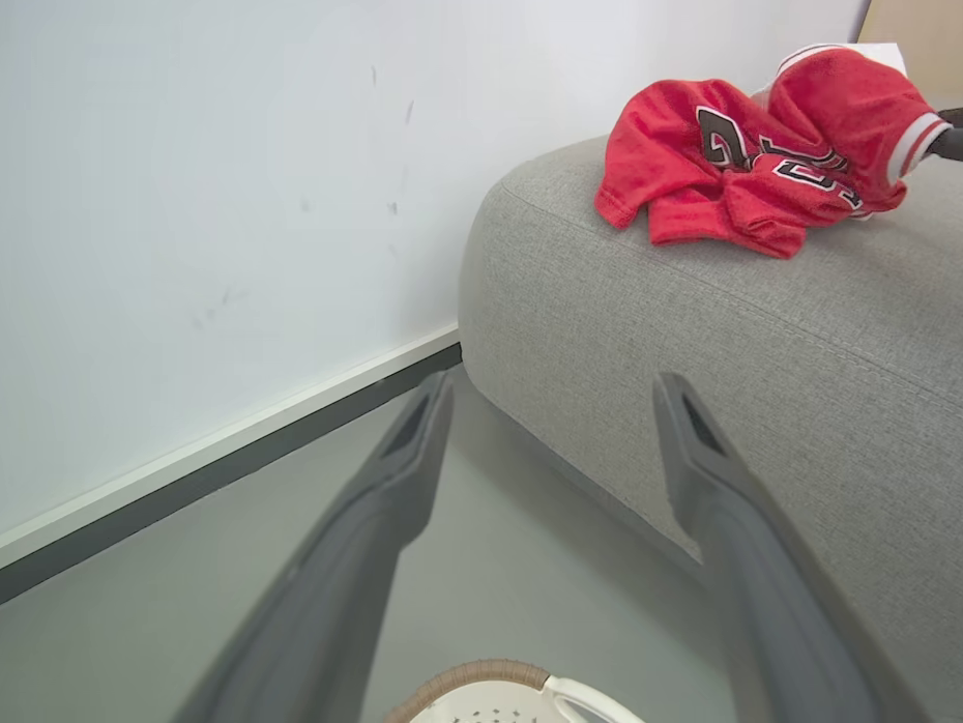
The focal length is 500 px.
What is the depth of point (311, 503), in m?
0.516
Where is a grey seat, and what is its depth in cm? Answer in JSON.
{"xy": [933, 372], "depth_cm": 26.5}
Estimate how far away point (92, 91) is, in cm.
31.9
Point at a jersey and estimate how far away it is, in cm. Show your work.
Location: (749, 170)
Edge pixels: (596, 198), (941, 120)
Size in pixels = sqrt((941 - 596)^2 + (198 - 120)^2) = 354 px
Physical size ≈ 21.2 cm
Distance = focal length * physical size / size in pixels = 500 * 21.2 / 354 = 29.9 cm
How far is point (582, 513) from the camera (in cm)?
54.5
